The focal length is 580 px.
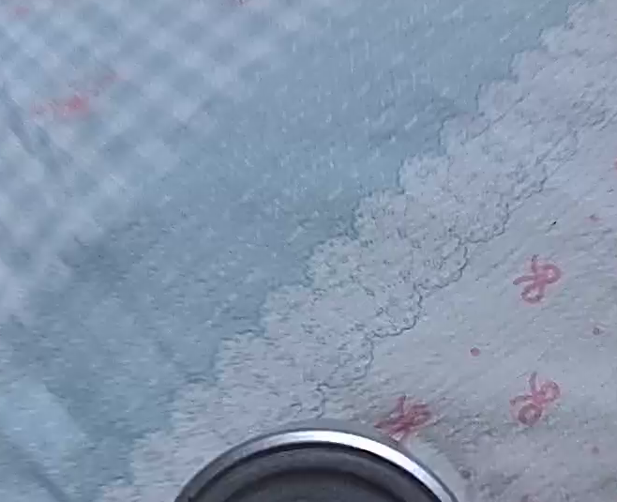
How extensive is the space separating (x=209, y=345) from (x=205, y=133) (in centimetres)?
7.7

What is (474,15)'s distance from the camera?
0.696 ft

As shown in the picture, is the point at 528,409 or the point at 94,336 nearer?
the point at 528,409

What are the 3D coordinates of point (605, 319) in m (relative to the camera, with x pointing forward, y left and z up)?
(0.167, -0.095, -0.018)

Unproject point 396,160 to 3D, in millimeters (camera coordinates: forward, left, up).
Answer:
(192, -29, 31)

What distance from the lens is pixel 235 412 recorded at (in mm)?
169

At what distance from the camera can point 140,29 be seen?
0.22 m

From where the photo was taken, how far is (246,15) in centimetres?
22.0

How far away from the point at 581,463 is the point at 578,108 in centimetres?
12.7

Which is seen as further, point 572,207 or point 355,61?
point 355,61

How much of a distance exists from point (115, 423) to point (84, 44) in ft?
0.52

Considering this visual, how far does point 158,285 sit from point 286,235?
0.146 ft

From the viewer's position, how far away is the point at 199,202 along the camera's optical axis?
0.19 meters

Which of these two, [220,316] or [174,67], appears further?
[174,67]

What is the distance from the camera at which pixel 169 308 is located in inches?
7.14

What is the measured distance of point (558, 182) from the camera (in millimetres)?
185

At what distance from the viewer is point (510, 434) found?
6.20 inches

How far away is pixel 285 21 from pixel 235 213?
0.281 ft

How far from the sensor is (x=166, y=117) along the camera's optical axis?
20.6 cm

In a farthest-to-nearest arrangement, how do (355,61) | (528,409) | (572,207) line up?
(355,61) > (572,207) > (528,409)

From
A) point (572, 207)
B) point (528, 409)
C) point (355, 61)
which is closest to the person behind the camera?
point (528, 409)

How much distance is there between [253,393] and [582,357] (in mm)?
104

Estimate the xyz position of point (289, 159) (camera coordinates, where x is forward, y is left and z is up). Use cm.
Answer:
(19.5, 0.6, 3.2)
